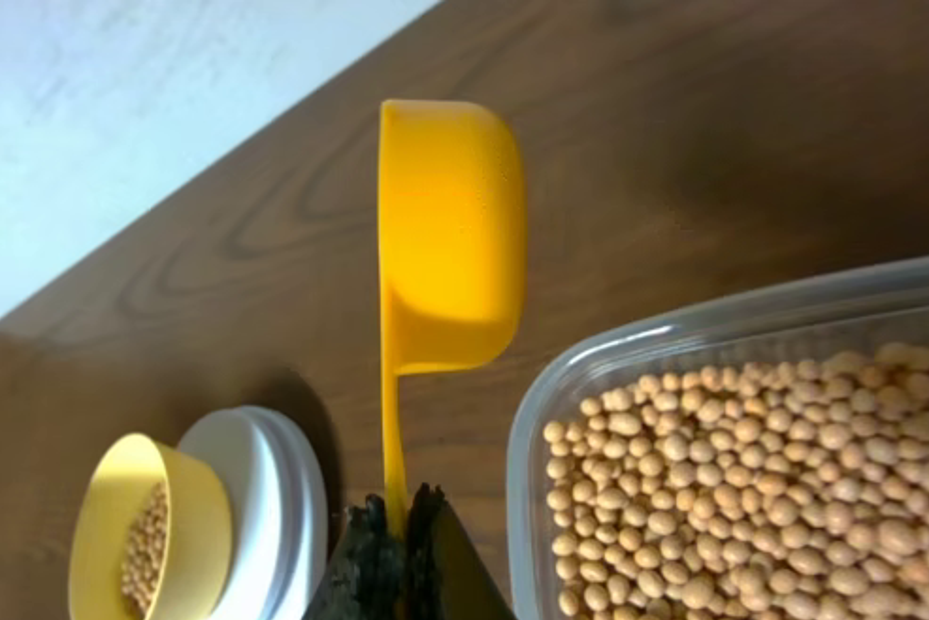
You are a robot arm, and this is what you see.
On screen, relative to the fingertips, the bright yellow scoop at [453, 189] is higher.
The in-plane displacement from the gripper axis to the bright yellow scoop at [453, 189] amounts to 1.3 cm to the right and 4.8 cm up.
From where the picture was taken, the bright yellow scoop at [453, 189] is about 11.6 cm away.
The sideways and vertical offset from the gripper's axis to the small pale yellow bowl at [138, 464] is 14.7 cm to the left and 14.7 cm down.
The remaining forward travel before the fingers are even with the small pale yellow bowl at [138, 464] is 22.2 cm.
